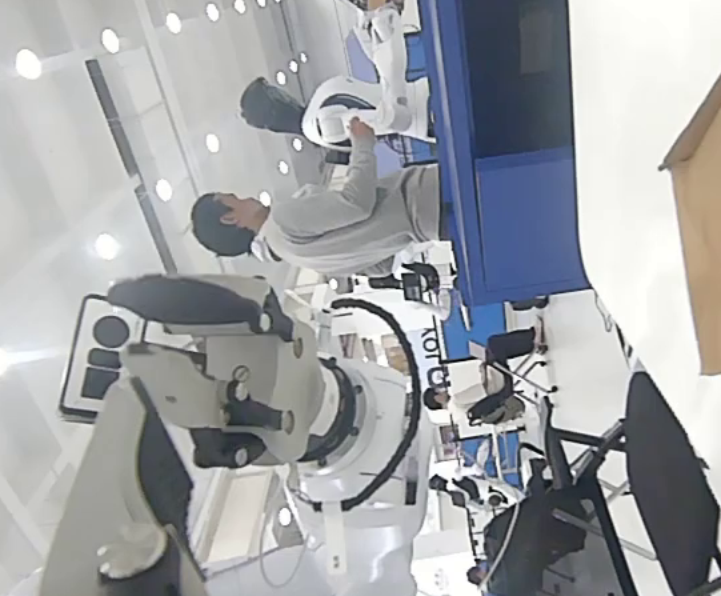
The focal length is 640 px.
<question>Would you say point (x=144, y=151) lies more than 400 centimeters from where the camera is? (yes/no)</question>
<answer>yes</answer>
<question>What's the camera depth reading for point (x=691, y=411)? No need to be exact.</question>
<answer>It's about 42 centimeters away.</answer>
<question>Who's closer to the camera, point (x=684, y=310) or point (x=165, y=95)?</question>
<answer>It looks like point (x=684, y=310) is nearer.</answer>
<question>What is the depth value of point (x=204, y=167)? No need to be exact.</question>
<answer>It's 714 centimeters away.</answer>
